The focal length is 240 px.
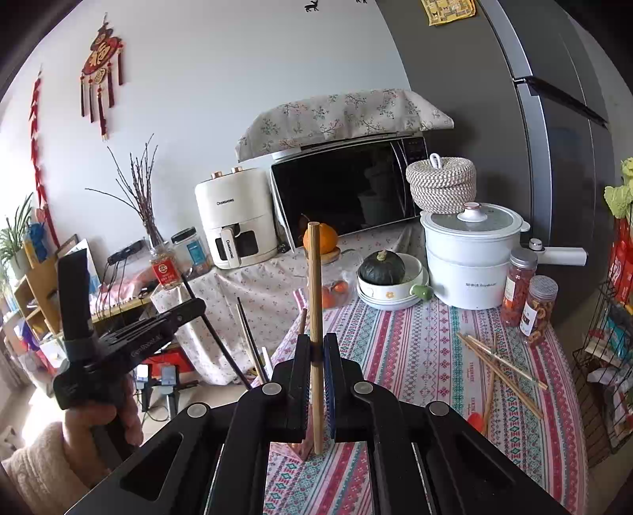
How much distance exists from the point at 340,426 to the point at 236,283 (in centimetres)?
72.6

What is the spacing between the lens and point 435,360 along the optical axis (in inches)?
14.77

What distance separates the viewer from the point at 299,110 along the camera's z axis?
501 mm

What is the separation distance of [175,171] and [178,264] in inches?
16.08

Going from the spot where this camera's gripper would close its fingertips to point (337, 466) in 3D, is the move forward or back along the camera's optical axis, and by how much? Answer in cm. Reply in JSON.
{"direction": "forward", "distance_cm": 12.9}

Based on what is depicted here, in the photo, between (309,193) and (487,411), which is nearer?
(487,411)

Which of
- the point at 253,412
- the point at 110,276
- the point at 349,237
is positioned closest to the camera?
the point at 253,412

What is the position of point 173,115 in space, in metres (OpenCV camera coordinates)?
(-0.588, -0.665, 0.696)

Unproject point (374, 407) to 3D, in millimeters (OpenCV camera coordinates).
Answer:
(18, 41, 68)

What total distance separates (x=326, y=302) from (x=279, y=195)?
0.987 feet

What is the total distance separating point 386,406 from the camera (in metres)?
0.068

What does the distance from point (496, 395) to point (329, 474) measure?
272mm

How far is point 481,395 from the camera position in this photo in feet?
0.927

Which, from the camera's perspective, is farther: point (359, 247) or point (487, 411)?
point (359, 247)

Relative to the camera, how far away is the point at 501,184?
1.705ft

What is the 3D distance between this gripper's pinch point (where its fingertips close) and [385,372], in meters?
0.310

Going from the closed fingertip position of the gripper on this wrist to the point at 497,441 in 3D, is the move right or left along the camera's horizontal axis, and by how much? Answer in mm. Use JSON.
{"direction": "right", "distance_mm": 241}

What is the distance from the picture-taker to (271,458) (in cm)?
28.6

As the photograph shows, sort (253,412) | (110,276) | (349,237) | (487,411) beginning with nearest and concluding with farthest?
1. (253,412)
2. (487,411)
3. (349,237)
4. (110,276)

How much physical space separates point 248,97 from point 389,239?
75.8 centimetres

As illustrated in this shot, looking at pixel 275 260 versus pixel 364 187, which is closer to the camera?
pixel 364 187

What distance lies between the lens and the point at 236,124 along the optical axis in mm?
767

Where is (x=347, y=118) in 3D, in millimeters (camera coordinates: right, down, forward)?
(73, -407, 520)

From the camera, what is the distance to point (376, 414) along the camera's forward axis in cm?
6.5

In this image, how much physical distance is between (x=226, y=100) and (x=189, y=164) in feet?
0.986

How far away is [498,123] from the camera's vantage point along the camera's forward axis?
421 mm

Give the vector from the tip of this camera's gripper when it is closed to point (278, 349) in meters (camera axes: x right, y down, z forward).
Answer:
(-0.087, 0.115, 0.377)
